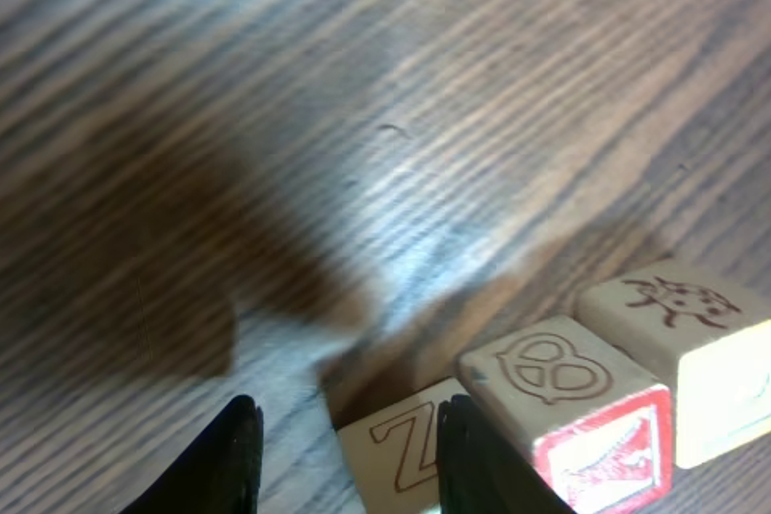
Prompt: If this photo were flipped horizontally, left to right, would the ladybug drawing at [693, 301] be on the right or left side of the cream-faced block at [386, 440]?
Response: Left

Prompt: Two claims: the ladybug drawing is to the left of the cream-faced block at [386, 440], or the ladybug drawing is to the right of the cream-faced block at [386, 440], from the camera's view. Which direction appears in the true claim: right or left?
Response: Right

